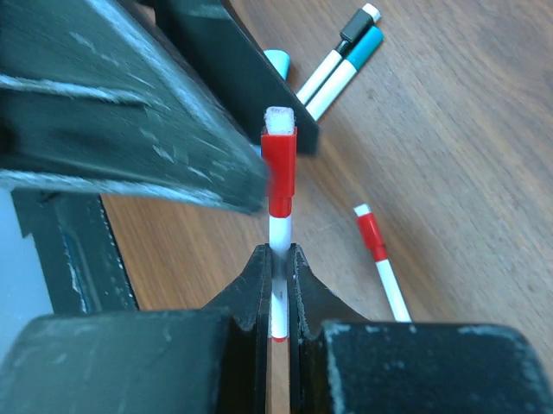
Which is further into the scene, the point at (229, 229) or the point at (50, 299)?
The point at (50, 299)
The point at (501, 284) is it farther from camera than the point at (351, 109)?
No
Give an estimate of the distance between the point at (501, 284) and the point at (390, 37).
18.7cm
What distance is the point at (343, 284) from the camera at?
24.9cm
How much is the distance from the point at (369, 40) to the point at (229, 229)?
18.3cm
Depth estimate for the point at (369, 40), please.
24.5cm
